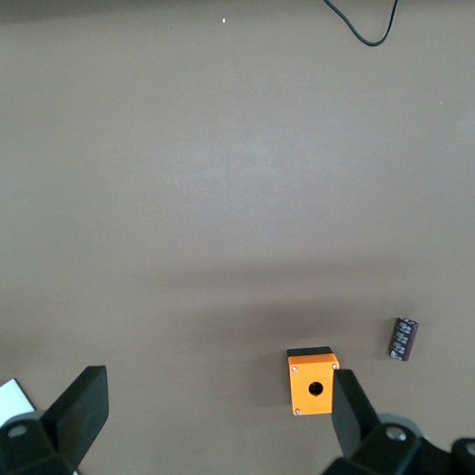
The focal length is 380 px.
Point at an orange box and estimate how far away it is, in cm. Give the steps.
Location: (311, 365)
Edges: (312, 348), (317, 414)
Size in the image = √((317 − 312)² + (414 − 348)²) = 66 px
True size ≈ 9.4 cm
Depth = focal length × true size ÷ size in the image = 380 × 9.4 ÷ 66 = 54.1 cm
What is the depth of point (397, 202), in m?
0.59
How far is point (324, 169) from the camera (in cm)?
59.1
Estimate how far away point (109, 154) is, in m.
0.60
